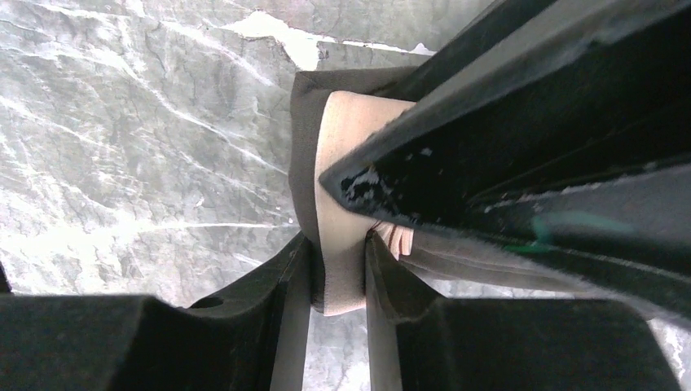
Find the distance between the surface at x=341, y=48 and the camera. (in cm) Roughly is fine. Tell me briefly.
The z-distance from the camera to the surface at x=341, y=48 is 13 cm.
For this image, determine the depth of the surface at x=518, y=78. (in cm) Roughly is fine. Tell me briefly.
The depth of the surface at x=518, y=78 is 6 cm.
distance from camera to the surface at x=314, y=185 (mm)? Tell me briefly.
The depth of the surface at x=314, y=185 is 116 mm.
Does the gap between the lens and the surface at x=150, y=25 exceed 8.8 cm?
Yep.
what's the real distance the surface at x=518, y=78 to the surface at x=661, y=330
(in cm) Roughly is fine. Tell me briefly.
The surface at x=661, y=330 lies at a distance from the surface at x=518, y=78 of about 24 cm.
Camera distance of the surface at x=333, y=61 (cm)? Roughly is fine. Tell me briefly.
The surface at x=333, y=61 lies at roughly 13 cm from the camera.
